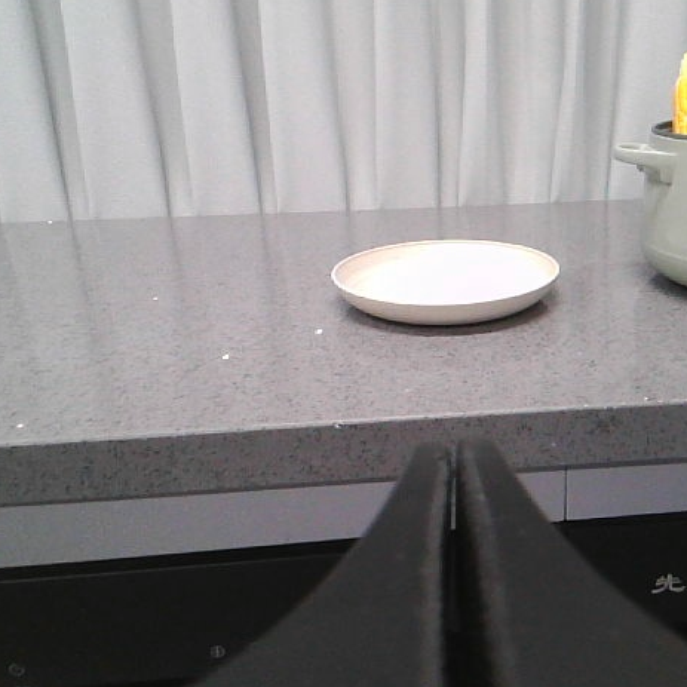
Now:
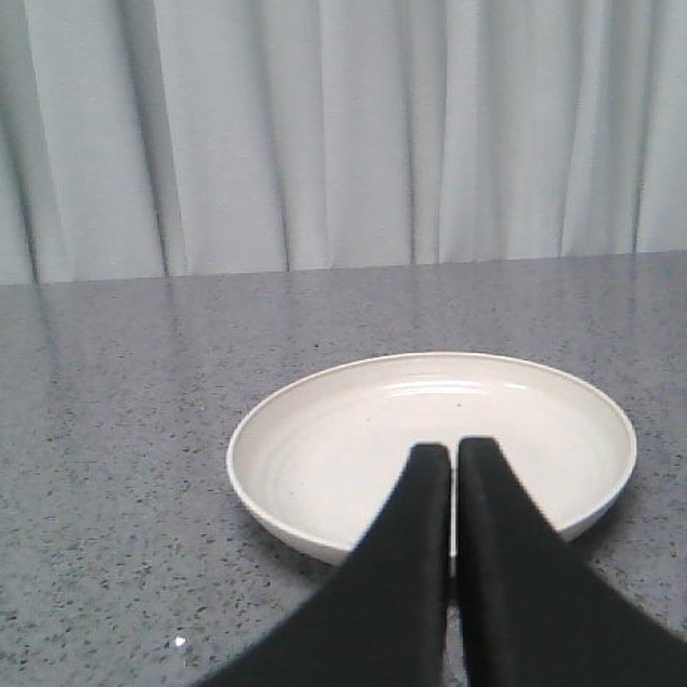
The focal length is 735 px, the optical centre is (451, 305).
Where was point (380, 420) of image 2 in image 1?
[415, 274]
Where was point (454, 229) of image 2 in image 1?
[470, 181]
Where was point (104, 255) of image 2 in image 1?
[219, 198]
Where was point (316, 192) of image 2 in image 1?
[370, 153]
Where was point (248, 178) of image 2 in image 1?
[321, 143]
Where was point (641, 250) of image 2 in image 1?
[611, 198]
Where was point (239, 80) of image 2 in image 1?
[317, 72]
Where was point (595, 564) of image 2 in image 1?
[528, 323]
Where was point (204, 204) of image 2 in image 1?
[290, 161]
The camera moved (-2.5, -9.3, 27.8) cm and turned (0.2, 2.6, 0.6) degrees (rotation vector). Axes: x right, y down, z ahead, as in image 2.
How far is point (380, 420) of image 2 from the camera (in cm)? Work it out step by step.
In image 1: (415, 274)
Lens distortion: small
Without the rotation = (415, 274) rotated by (-0.2, -2.6, -0.6) degrees = (381, 277)
Disparity in y = 277 - 420 = -143 px
Pixels from centre = 277 - 305 = -28 px
Depth = (focal length * move down - pixels from centre * move ahead) / disparity = (735 * (-9.3) - (-28) * 27.8) / (-143) = (-6835.5 - (-778.4)) / (-143) = -6057.1 / (-143) = 42.4 cm
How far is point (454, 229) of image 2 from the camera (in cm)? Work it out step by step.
In image 1: (470, 181)
Lens distortion: small
Without the rotation = (470, 181) rotated by (-0.2, -2.6, -0.6) degrees = (435, 184)
Disparity in y = 184 - 229 = -45 px
Pixels from centre = 184 - 305 = -121 px
Depth = (focal length * move down - pixels from centre * move ahead) / disparity = (735 * (-9.3) - (-121) * 27.8) / (-45) = (-6835.5 - (-3363.8)) / (-45) = -3471.7 / (-45) = 77.1 cm
